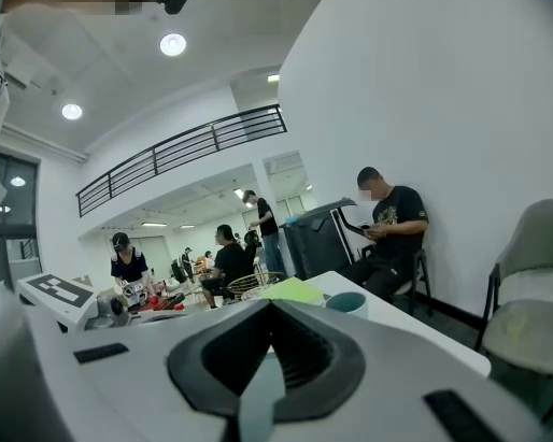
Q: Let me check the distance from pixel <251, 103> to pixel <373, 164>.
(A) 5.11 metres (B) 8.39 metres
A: A
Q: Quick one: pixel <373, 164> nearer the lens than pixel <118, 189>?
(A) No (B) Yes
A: B
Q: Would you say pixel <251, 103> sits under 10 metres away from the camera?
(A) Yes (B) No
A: A
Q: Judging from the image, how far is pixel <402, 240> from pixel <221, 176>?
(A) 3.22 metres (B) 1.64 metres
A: A
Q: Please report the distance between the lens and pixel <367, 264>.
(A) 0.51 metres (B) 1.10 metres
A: B
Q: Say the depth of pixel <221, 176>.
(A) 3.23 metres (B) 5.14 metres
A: A
